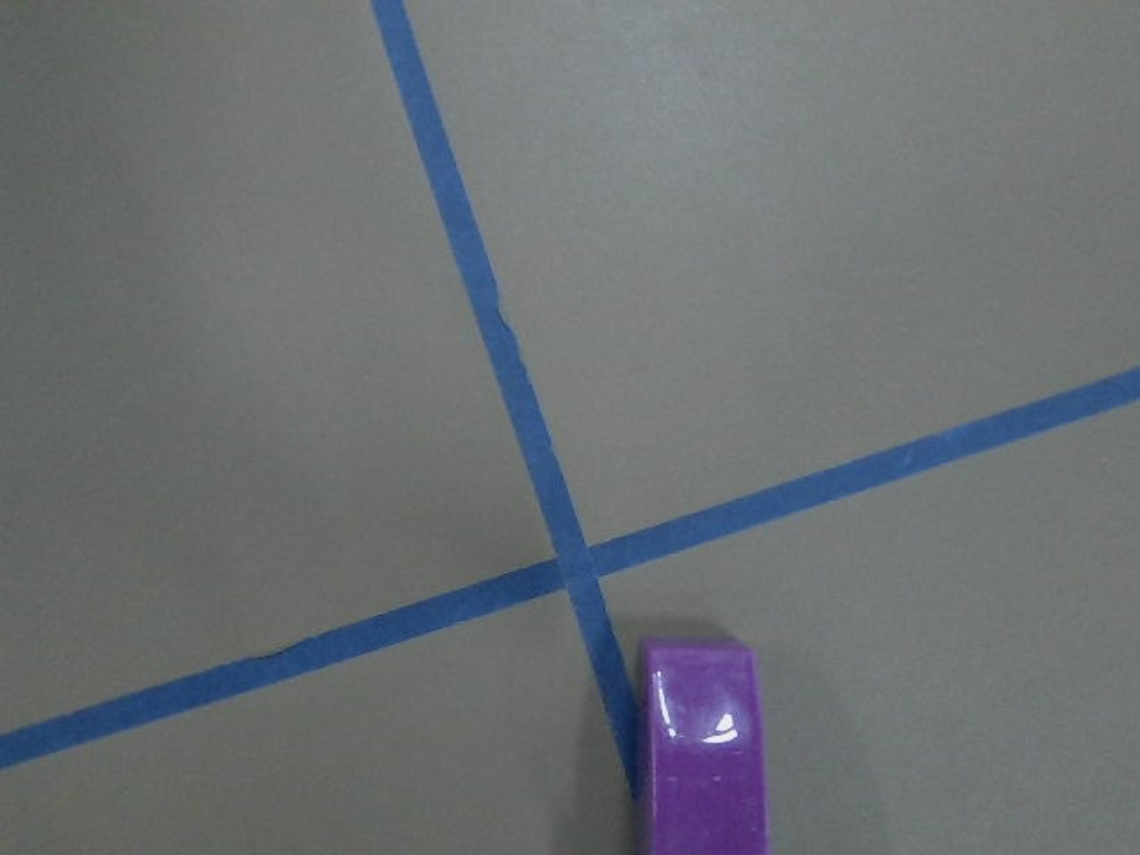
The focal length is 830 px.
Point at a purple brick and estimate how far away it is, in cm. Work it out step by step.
Location: (702, 747)
Opposite edges: (642, 747), (761, 747)
Span in pixels = 761 - 642 = 119 px
Physical span ≈ 3.2 cm
Depth = focal length * physical span / span in pixels = 830 * 3.2 / 119 = 22.3 cm
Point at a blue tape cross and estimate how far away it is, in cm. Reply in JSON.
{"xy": [576, 561], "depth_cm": 25.8}
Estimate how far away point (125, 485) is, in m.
0.257
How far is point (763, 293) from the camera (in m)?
0.266
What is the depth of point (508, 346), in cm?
26.3
